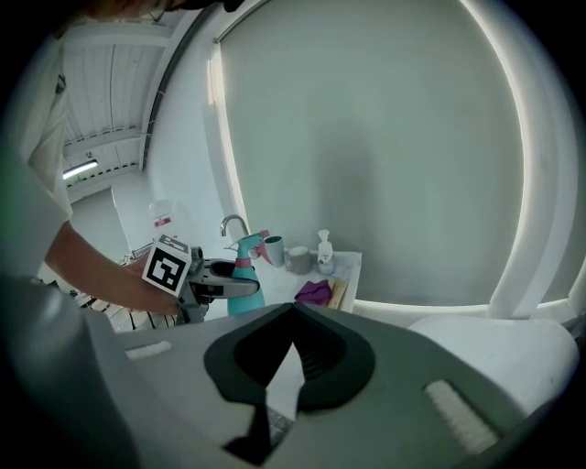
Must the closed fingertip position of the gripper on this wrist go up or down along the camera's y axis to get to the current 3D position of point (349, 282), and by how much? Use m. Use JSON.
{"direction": "down", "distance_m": 0.107}

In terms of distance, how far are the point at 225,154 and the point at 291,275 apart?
83.4 cm

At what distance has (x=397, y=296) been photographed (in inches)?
23.53

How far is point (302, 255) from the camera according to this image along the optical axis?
20.07 inches

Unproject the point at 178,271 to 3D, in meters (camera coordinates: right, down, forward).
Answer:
(-0.158, 0.052, 0.155)

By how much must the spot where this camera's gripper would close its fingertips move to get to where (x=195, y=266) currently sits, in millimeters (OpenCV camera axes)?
(-149, -2, 85)

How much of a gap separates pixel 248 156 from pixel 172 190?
1.320 m

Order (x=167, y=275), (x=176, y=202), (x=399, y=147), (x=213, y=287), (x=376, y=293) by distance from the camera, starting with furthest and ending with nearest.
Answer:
1. (x=176, y=202)
2. (x=376, y=293)
3. (x=399, y=147)
4. (x=213, y=287)
5. (x=167, y=275)

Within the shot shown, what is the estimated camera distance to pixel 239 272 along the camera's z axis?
24.7 centimetres

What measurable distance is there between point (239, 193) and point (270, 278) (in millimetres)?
619

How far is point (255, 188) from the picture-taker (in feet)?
2.660

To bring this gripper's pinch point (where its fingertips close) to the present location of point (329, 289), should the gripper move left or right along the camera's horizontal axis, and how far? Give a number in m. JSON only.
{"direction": "right", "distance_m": 0.116}

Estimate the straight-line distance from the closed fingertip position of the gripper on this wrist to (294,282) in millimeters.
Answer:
421

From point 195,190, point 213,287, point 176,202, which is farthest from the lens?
point 176,202

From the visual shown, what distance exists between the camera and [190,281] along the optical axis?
0.167 meters

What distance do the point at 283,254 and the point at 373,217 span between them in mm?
414

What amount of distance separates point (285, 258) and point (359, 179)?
0.451 m

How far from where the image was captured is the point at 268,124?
59.5cm

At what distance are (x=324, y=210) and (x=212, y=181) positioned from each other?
683mm

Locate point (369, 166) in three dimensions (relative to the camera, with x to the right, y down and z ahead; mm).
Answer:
(294, -262, 465)

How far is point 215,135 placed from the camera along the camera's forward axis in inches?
27.03

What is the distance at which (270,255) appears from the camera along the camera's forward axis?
579 mm

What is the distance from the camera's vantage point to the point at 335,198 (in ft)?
1.932

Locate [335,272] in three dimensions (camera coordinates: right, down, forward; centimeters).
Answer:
(15.7, 14.3, 49.3)

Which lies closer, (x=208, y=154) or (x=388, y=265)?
(x=388, y=265)

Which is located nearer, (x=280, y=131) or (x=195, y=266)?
(x=195, y=266)

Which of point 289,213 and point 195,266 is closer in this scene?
point 195,266
